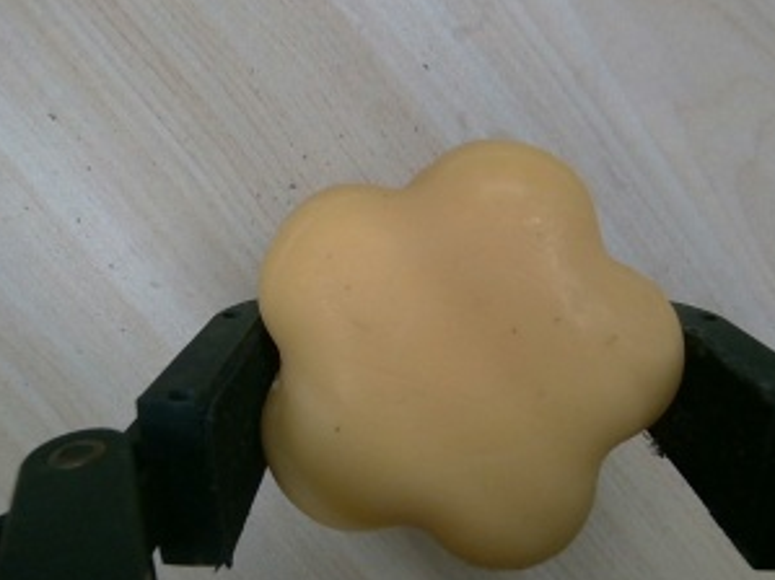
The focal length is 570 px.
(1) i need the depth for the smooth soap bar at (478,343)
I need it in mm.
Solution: 74
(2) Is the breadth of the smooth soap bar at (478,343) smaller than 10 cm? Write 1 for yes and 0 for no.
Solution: 1
